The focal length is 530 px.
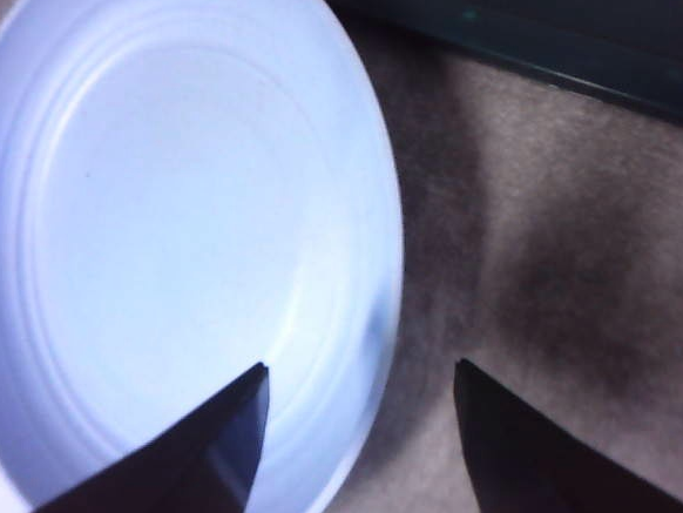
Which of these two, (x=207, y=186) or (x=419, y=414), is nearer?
(x=419, y=414)

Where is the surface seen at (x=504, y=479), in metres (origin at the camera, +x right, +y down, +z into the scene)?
(0.027, 0.037, 0.088)

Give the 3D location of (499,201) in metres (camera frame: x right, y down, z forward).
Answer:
(0.040, -0.014, 0.133)

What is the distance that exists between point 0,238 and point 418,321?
0.562 feet

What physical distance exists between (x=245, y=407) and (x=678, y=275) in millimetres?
96

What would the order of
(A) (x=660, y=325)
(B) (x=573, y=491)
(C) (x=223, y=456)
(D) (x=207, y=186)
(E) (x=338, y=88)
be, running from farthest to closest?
(D) (x=207, y=186), (E) (x=338, y=88), (A) (x=660, y=325), (C) (x=223, y=456), (B) (x=573, y=491)

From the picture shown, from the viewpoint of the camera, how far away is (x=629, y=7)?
0.378 feet

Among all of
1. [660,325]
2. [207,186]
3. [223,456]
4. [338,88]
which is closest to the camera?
[223,456]

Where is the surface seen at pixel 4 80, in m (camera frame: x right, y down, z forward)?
(-0.121, -0.063, 0.193)

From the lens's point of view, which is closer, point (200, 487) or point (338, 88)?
point (200, 487)

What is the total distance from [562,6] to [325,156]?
70 millimetres

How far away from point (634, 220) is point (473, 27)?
61 millimetres

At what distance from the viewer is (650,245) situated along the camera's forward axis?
11.7 cm

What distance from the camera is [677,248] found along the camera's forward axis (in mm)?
114

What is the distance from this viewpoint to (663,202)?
116 mm

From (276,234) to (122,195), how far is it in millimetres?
70

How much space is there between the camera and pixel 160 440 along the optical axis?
8.6 centimetres

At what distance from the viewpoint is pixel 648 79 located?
112 millimetres

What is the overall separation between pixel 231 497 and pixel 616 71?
0.389ft

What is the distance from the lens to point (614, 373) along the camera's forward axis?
0.398 ft

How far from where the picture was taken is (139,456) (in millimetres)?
81

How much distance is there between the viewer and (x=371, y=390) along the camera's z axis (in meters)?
0.123

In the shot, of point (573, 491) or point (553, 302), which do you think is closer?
point (573, 491)
